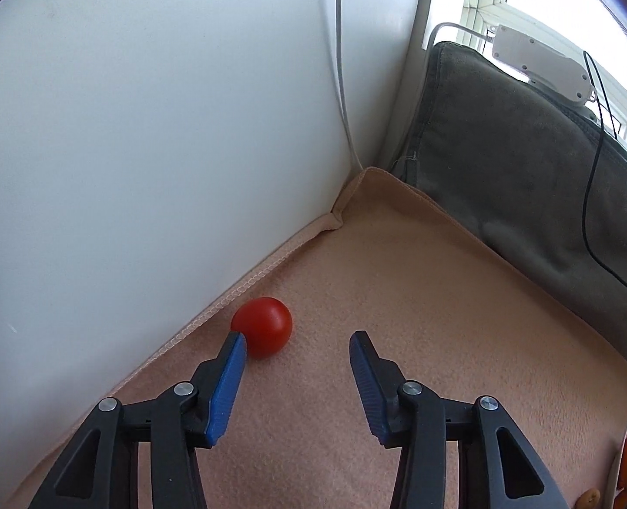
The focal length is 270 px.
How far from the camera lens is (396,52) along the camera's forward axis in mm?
183

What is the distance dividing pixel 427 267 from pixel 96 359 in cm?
23.8

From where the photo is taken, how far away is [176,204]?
0.090 m

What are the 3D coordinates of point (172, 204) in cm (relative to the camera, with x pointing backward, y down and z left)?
(-8.8, -1.9, 5.1)

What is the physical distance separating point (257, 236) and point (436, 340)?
13.8cm

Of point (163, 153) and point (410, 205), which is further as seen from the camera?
point (410, 205)

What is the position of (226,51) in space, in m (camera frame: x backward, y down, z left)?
(-0.069, -0.071, 0.028)

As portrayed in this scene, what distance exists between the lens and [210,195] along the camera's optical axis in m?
0.104

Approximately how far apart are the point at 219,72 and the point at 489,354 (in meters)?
0.234

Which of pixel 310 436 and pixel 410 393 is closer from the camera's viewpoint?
pixel 410 393

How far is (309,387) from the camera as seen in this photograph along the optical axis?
0.129 meters

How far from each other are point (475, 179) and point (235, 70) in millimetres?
250

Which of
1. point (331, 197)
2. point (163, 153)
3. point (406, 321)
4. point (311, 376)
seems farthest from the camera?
point (331, 197)

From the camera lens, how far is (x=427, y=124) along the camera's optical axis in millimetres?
232

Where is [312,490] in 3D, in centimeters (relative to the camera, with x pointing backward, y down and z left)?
(-8.6, 10.7, -0.2)

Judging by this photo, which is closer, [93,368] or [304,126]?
[93,368]

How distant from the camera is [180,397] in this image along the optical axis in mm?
65

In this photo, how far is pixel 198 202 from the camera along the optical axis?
9.9 centimetres

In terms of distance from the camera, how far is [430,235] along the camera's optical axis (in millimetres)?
245

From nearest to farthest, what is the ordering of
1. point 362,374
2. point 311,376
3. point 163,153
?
point 163,153
point 362,374
point 311,376

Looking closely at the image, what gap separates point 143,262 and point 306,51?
119 millimetres

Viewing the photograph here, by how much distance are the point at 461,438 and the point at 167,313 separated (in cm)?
13.4

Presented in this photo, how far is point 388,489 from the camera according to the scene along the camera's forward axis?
90mm
